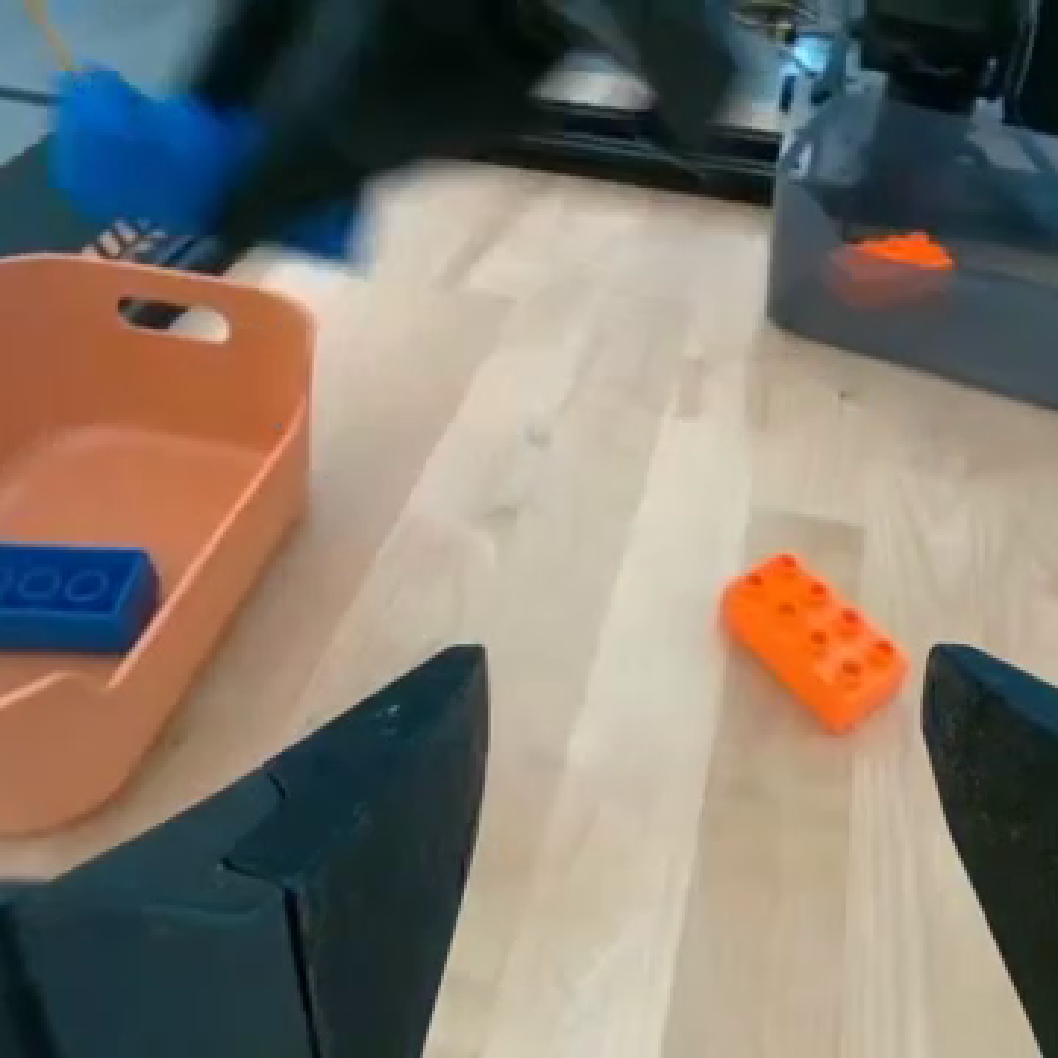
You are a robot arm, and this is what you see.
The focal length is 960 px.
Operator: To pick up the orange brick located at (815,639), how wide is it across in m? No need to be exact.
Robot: 0.04
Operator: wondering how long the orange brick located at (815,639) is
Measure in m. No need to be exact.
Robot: 0.07
